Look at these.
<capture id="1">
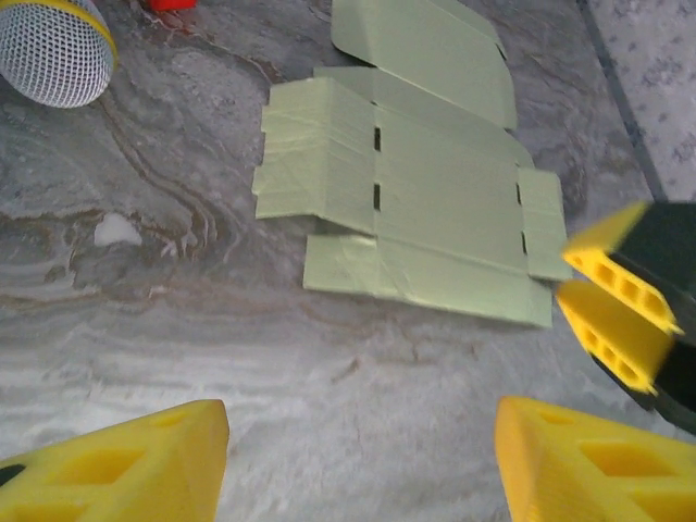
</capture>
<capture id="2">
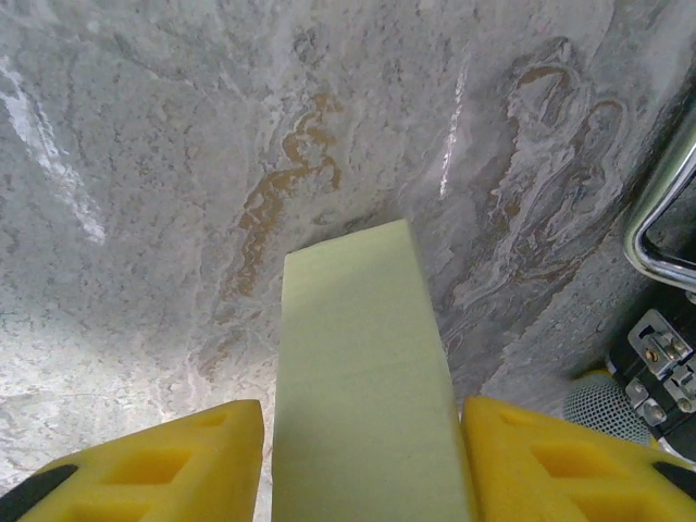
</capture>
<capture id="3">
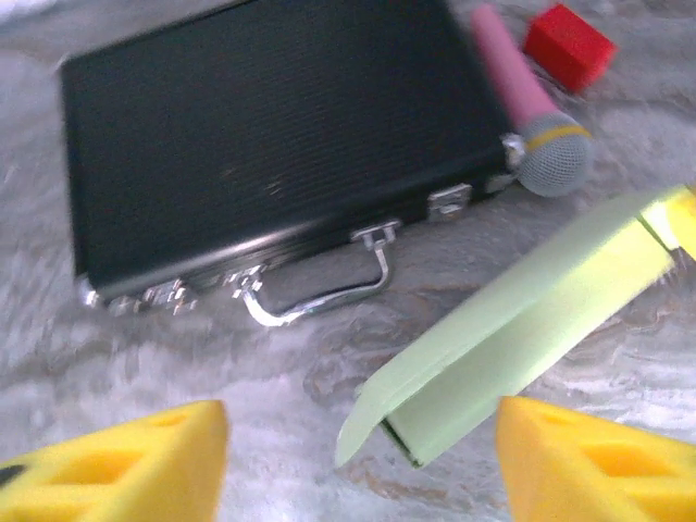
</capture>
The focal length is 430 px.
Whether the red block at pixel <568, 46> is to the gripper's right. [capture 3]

Yes

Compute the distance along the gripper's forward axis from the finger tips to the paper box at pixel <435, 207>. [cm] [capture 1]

Approx. 22.3 cm

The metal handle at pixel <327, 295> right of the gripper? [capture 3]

No

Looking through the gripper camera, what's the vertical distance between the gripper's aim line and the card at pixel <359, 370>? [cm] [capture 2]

Up by 0.9 cm

